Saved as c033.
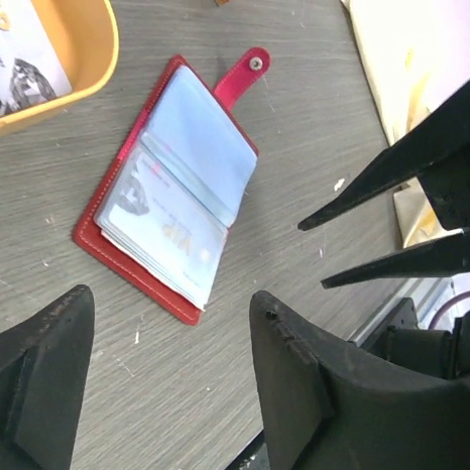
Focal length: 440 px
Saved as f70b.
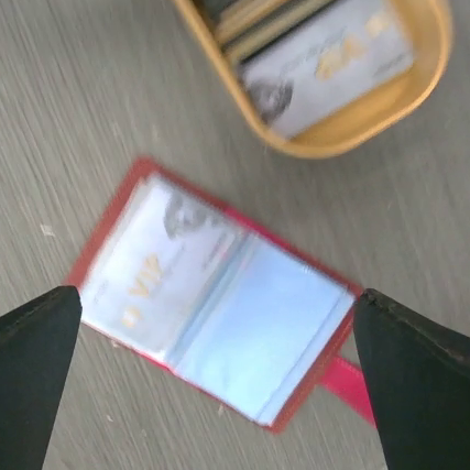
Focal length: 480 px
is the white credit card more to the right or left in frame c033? Left.
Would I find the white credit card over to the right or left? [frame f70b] Right.
